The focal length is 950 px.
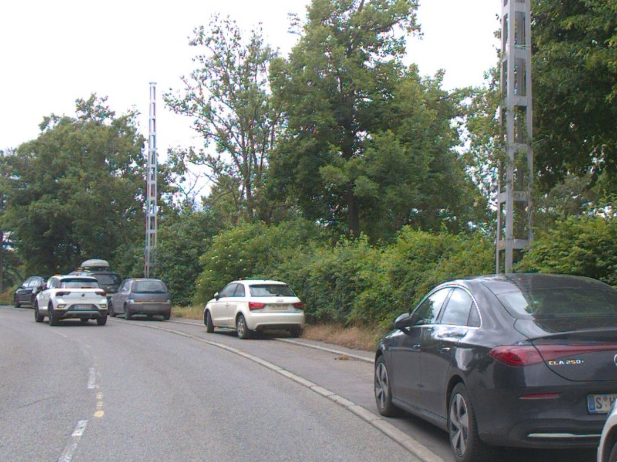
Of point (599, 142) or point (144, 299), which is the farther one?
point (144, 299)

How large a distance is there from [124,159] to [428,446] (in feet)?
117

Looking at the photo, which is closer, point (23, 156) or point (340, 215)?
point (340, 215)

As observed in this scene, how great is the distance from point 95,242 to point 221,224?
7.41 m

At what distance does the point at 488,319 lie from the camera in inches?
291

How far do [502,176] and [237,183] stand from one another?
33303 mm

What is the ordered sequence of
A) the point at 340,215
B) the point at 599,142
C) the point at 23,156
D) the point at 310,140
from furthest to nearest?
the point at 23,156 > the point at 340,215 > the point at 310,140 > the point at 599,142

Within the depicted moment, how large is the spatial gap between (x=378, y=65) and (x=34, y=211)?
2026 cm

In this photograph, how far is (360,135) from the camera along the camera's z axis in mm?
31242

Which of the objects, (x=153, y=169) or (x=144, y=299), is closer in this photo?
(x=144, y=299)

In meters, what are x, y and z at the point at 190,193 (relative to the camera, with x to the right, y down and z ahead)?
(-5.36, -1.63, 43.20)

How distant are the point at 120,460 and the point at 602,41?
9503 mm

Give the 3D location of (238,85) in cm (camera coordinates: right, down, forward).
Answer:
(-325, -640, 4414)

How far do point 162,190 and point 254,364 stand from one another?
30530mm

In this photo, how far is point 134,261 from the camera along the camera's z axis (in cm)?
4062

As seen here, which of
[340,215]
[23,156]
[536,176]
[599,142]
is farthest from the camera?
[23,156]

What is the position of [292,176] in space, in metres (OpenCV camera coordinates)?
(-0.51, -1.62, 29.75)

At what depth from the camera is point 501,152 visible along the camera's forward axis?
44.3 ft

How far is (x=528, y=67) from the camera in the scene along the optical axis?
45.6 ft

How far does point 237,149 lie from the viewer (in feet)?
153

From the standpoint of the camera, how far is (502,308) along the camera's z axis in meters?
7.44

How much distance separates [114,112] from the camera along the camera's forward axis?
4834 cm

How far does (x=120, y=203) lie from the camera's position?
142 ft
